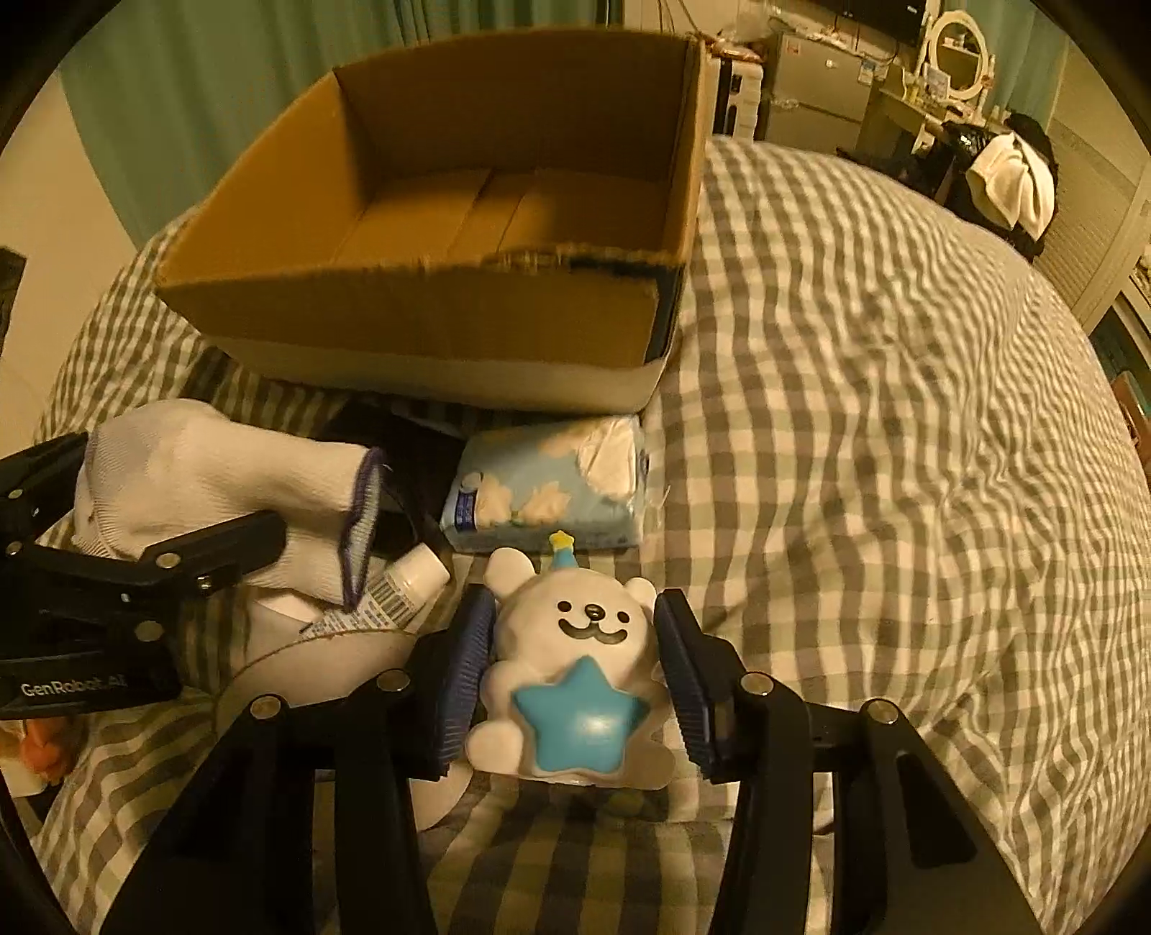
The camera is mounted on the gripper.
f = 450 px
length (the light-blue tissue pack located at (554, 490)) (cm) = 7.3
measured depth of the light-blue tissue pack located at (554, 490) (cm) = 15.3
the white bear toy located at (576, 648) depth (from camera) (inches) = 3.8
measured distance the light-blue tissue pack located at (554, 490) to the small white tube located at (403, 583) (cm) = 7.0
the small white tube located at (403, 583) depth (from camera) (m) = 0.161
